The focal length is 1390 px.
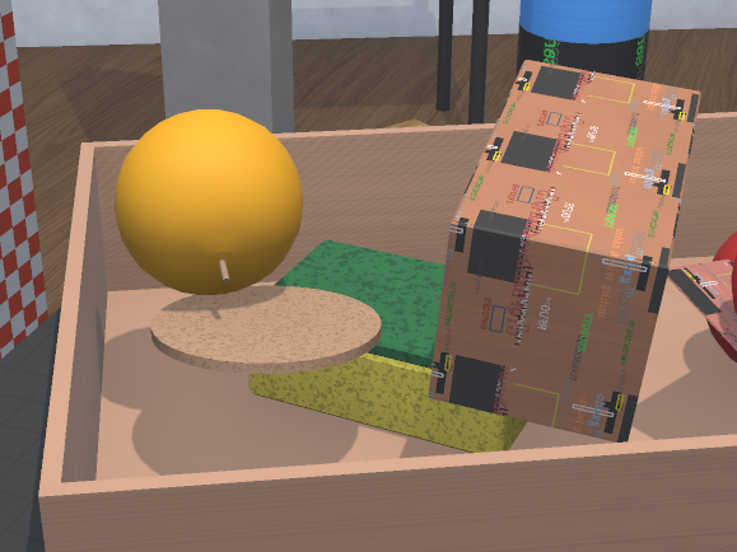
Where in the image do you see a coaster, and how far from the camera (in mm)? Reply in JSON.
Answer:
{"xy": [266, 330], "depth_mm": 504}

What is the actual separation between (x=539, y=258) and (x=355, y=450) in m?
0.129

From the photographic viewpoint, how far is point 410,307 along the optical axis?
0.547m

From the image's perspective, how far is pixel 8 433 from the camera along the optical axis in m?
0.542

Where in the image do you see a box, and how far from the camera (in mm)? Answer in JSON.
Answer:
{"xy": [564, 251], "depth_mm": 434}

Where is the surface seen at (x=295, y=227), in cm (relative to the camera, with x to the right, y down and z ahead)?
(-2.8, -1.9, 52.7)

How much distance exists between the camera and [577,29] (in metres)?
0.635

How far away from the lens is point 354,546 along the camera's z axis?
0.406 m

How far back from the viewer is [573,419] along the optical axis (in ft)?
1.534

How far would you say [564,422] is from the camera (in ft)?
1.540

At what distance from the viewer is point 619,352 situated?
1.472 feet

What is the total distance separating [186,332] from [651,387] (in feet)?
0.642

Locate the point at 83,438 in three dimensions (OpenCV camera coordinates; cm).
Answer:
(-9.7, 5.5, 46.8)

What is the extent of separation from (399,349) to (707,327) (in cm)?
16.7

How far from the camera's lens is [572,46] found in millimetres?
639
